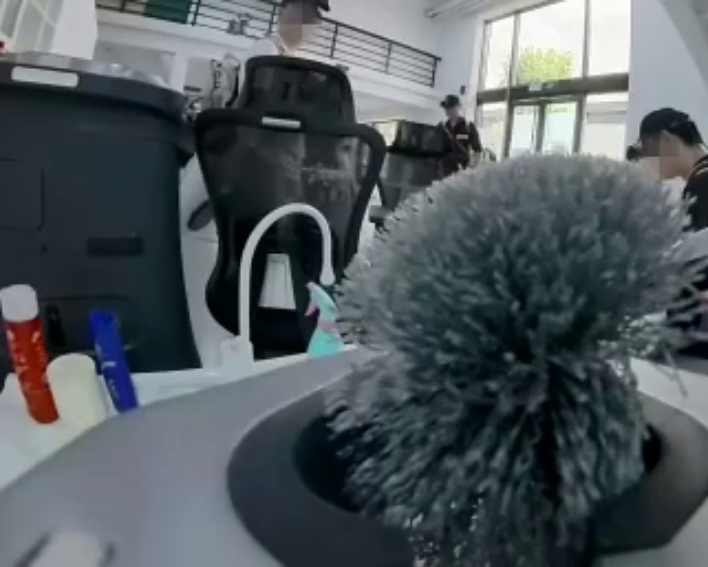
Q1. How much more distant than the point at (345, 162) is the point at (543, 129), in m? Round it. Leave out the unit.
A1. 3.3

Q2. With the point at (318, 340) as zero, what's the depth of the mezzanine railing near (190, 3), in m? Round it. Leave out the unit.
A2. 3.3

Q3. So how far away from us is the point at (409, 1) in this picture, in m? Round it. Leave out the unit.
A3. 4.7

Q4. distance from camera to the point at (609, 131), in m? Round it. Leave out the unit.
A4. 3.2

